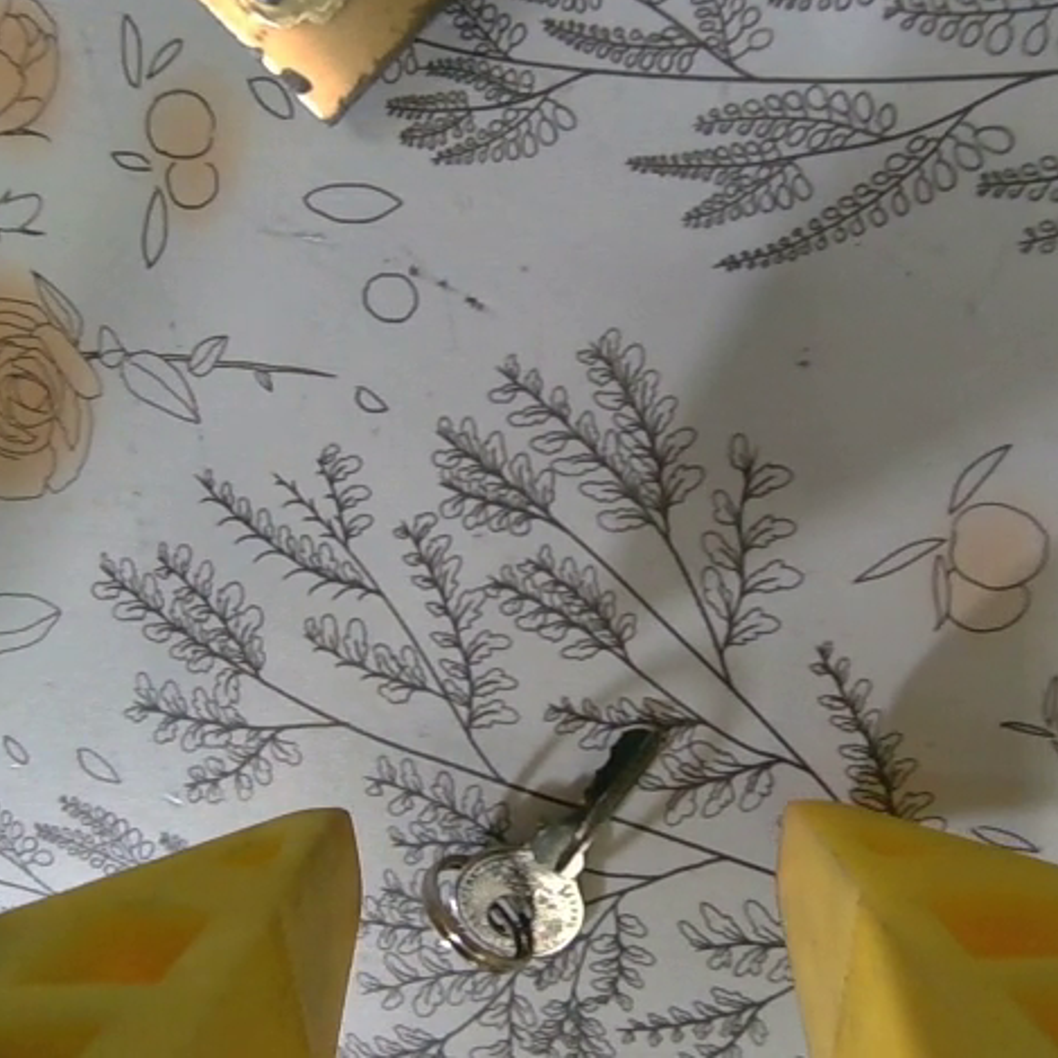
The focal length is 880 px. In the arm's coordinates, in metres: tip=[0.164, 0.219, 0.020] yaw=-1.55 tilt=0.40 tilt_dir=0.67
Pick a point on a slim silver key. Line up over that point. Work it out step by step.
Slim silver key: at (504, 905)
Going straight down, the gripper lands at: (589, 813)
Offset right in the picture ≈ -0.011 m
Offset up in the picture ≈ -0.013 m
Picture right, in the arm's axes = (cos(yaw), sin(yaw)) = (cos(-1.55), sin(-1.55)) = (0.021, -1.000)
Picture up, in the arm's axes = (-sin(yaw), cos(yaw)) = (1.000, 0.021)
Move = offset right · picture right + offset up · picture up = -0.011 · (0.021, -1.000) + (-0.013) · (1.000, 0.021) = (-0.013, 0.011) m
New position = tip + move = (0.164, 0.219) + (-0.013, 0.011) = (0.151, 0.230) m
Distance to move = √((-0.013)² + 0.011²) = 0.017 m
Lined up before moving (within 0.02 m)? 0.017 < 0.02, so yes
